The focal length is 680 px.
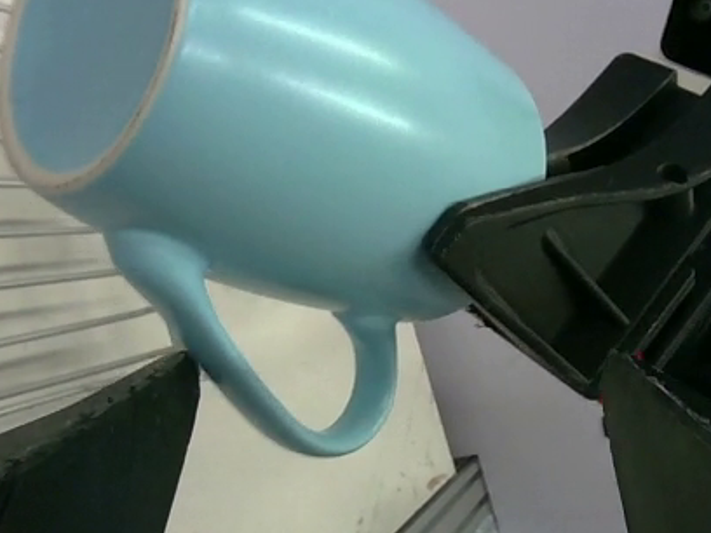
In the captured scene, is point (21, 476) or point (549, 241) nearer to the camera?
point (21, 476)

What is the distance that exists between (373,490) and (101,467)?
1.710ft

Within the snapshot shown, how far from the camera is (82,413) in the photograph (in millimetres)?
111

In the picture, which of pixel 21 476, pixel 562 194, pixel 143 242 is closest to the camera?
pixel 21 476

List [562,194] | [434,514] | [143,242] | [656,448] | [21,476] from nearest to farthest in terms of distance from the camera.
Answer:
[21,476], [656,448], [143,242], [562,194], [434,514]

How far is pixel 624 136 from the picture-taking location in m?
0.201

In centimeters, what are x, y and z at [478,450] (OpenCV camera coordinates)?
(14.8, 22.1, 79.8)

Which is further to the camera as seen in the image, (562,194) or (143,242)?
(562,194)

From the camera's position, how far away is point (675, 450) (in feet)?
0.333

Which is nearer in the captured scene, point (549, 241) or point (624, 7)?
point (549, 241)

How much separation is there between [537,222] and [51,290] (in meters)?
0.313

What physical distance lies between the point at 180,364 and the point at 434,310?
0.207ft

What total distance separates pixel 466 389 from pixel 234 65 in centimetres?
72.2

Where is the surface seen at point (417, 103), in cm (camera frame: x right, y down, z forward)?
(1.3, -3.3, 13.7)

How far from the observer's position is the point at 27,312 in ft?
1.229

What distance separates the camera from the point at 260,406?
15.6cm

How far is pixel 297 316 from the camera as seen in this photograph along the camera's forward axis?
578 mm

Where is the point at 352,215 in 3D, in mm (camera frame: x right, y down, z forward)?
(0, -10, 137)

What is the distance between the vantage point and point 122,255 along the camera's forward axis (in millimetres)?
133

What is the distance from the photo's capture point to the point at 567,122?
204mm

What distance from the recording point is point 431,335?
816mm

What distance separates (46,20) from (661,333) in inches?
7.00

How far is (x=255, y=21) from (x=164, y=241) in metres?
0.043
